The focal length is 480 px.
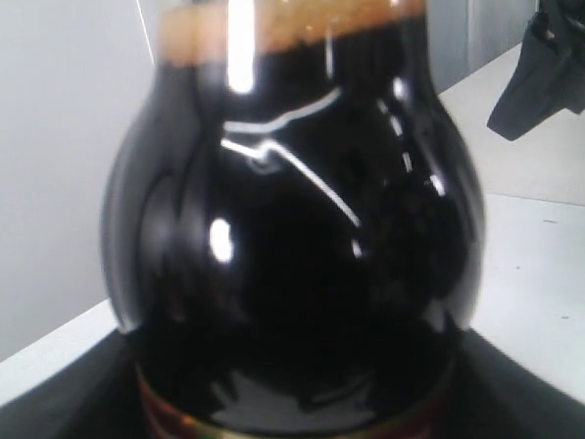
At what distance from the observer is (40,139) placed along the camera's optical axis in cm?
82.8

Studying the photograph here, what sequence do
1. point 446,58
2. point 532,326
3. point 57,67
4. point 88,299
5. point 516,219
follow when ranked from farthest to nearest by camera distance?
point 446,58, point 88,299, point 57,67, point 516,219, point 532,326

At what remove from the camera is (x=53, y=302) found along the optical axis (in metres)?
0.897

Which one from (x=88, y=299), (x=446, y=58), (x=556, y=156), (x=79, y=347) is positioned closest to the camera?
(x=79, y=347)

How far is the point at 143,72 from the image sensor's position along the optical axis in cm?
94.2

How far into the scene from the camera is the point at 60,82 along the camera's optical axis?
833 millimetres

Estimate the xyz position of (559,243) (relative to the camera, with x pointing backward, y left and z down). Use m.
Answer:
(-0.516, -0.280, 0.025)

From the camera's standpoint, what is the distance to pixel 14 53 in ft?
2.537

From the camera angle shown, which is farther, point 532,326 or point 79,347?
point 79,347

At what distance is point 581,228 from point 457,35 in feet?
4.392

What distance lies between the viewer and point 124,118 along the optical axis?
932 millimetres

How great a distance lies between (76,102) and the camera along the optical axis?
2.824 feet

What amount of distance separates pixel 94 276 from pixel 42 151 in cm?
25.9

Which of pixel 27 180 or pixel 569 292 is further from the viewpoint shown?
pixel 27 180

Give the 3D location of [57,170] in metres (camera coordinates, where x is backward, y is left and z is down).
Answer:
(-0.857, 0.418, -0.088)

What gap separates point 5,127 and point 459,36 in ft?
4.836

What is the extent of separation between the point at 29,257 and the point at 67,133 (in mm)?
226

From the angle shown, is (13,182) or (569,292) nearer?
(569,292)

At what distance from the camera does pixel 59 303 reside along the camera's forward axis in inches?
35.64

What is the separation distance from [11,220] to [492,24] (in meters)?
1.801

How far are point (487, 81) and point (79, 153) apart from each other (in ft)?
2.994

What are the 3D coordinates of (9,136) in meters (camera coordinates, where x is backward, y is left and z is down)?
(-0.791, 0.465, -0.136)

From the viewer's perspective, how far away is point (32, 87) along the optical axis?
80.3 centimetres
